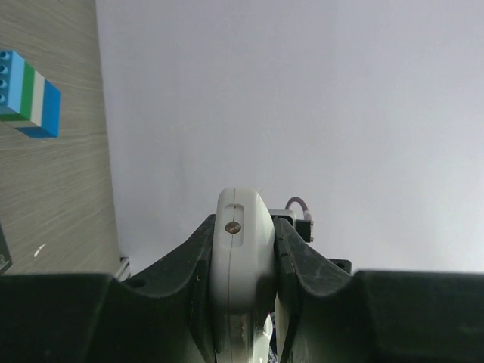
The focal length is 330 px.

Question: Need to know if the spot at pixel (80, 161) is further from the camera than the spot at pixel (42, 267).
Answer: Yes

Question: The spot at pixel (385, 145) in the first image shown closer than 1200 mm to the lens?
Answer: Yes

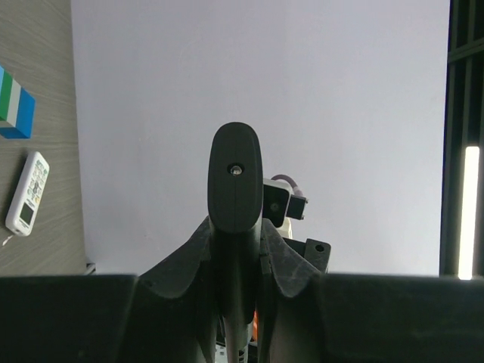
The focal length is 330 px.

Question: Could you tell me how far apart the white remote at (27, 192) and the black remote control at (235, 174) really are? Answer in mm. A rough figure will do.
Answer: 512

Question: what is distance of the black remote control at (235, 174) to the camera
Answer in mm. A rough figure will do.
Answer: 85

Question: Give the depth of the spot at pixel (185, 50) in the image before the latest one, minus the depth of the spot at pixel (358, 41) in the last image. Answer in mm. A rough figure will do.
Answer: -117

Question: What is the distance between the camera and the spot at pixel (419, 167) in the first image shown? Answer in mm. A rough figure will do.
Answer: 767

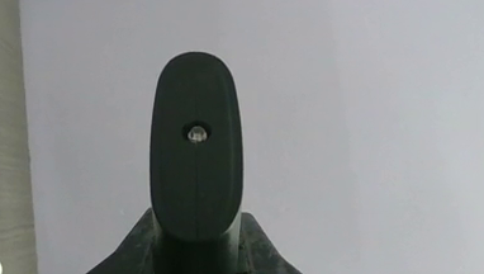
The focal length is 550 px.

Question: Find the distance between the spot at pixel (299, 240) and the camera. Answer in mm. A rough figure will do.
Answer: 853

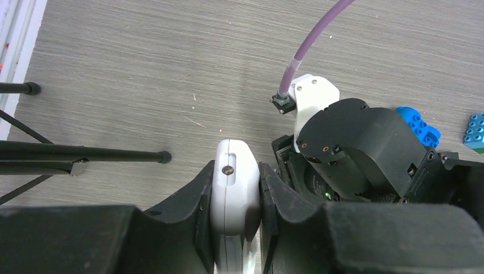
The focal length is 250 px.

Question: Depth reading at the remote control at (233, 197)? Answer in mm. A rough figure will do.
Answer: 98

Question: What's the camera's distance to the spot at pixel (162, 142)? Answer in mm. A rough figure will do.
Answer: 372

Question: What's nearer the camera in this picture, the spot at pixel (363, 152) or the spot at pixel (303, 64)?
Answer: spot at pixel (363, 152)

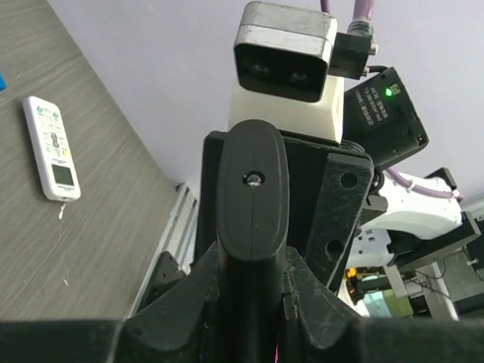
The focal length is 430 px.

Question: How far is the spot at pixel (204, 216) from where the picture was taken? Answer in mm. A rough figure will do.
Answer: 204

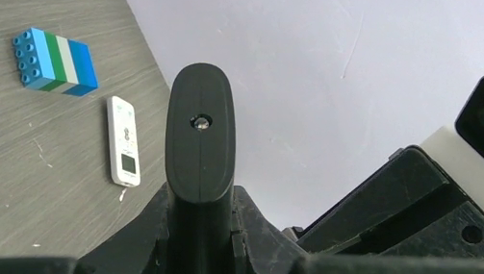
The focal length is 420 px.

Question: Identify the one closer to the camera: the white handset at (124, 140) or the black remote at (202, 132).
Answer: black remote

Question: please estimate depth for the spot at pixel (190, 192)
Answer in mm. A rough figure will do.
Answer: 79

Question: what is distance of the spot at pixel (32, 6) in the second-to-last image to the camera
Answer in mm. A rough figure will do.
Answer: 641

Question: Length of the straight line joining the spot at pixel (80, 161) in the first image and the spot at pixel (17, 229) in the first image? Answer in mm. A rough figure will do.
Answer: 192

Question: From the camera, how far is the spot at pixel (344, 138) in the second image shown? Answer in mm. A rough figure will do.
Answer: 835

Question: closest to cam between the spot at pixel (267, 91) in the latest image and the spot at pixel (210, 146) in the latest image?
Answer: spot at pixel (210, 146) in the latest image

